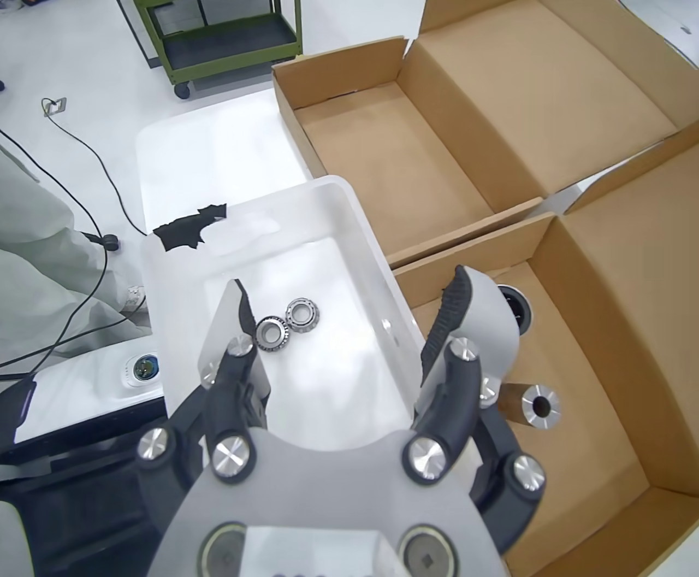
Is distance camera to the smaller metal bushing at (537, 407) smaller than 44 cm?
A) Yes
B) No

A) Yes

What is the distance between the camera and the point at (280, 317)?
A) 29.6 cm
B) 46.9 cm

A) 29.6 cm

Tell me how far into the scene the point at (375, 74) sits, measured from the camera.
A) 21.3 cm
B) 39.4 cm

B) 39.4 cm

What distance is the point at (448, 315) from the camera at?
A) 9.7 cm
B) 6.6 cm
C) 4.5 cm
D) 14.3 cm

A) 9.7 cm

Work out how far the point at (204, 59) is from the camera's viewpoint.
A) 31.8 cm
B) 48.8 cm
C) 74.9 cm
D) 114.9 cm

D) 114.9 cm

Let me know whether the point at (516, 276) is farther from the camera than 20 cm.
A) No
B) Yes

B) Yes

